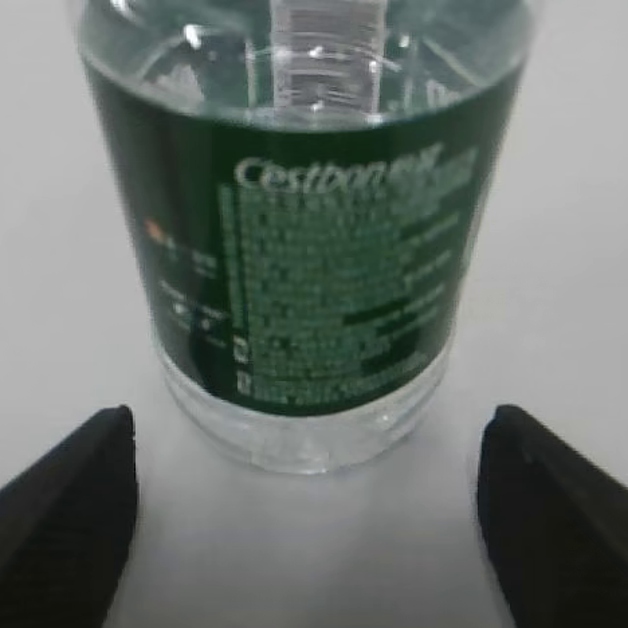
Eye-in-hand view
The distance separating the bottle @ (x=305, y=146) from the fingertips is 66 mm.
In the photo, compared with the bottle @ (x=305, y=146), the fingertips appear lower.
